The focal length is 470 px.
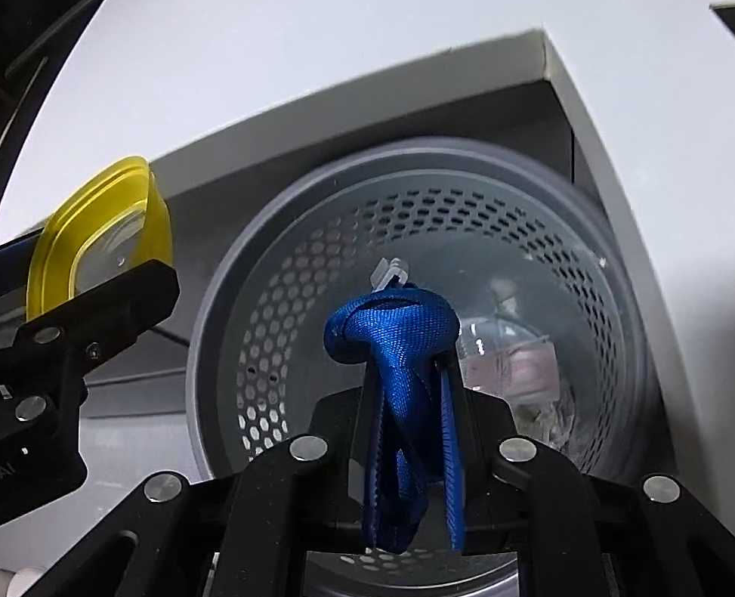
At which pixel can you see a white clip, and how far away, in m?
(390, 273), 0.167 m

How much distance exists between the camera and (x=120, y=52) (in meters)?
0.360

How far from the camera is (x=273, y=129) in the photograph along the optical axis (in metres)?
0.244

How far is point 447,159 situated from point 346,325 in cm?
17.7

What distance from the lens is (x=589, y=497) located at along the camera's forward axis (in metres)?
0.068

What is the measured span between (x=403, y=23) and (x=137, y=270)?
189 mm

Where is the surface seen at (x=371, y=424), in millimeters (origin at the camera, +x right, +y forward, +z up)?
(0, 87, -24)

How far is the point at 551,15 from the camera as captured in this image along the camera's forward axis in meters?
0.185

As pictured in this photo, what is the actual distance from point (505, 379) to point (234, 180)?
26.9 centimetres

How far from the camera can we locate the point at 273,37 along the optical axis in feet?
0.846

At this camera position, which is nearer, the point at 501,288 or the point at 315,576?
the point at 315,576

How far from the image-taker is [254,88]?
0.242m

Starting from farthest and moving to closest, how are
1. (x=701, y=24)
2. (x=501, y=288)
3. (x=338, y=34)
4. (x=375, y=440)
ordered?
1. (x=501, y=288)
2. (x=338, y=34)
3. (x=701, y=24)
4. (x=375, y=440)

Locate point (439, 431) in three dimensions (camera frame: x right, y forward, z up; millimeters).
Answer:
(15, 100, -30)

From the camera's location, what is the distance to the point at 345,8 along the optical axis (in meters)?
0.243

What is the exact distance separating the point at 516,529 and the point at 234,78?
0.276 m

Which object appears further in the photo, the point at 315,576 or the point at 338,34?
the point at 338,34

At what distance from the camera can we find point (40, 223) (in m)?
0.297
